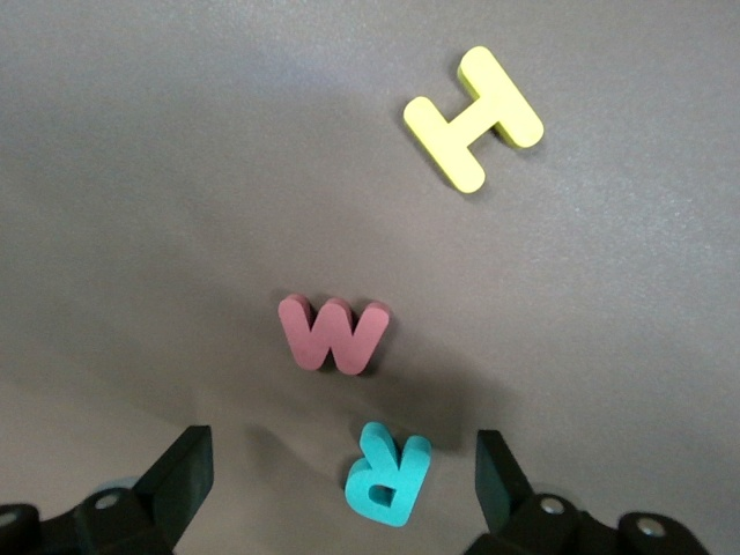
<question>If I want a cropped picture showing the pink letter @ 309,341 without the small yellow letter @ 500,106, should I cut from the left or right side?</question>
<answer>Right</answer>
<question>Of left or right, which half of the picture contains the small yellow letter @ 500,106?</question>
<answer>Right</answer>
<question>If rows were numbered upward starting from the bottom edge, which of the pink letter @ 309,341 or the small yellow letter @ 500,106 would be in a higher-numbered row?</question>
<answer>The small yellow letter</answer>
